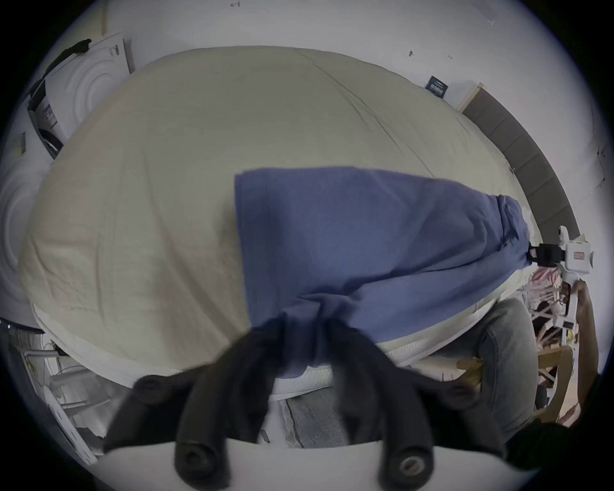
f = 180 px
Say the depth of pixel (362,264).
Looking through the camera, pixel (362,264) is about 0.146 meters away.
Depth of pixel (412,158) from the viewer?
Pixel (412,158) has a depth from the camera of 0.234 meters.
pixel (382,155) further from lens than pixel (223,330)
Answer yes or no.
Yes
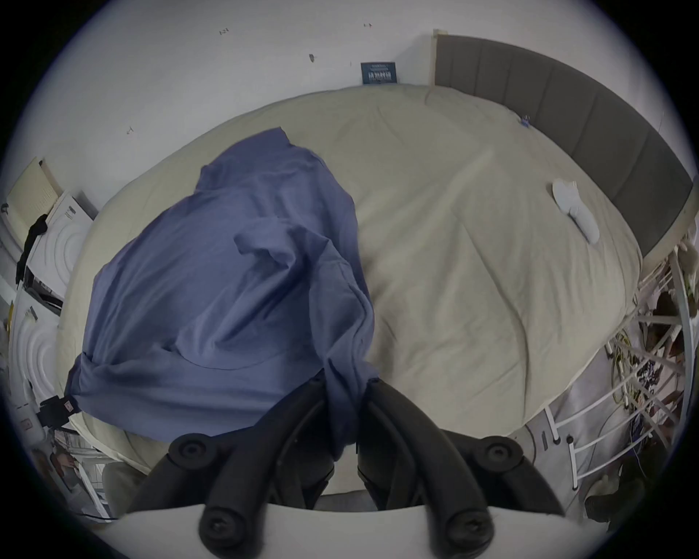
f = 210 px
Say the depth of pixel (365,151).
Looking through the camera, pixel (365,151) is about 0.299 meters away.
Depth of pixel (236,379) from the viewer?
Pixel (236,379) has a depth from the camera of 0.152 meters.
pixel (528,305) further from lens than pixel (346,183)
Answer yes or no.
No
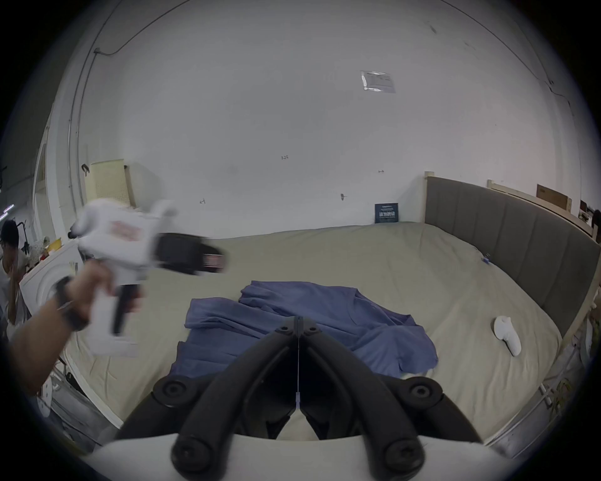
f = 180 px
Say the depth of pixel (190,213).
Looking through the camera, pixel (190,213) is about 1.181 meters away.
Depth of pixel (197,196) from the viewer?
Pixel (197,196) has a depth from the camera of 1.129 meters.
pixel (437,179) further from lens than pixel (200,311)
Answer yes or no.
Yes
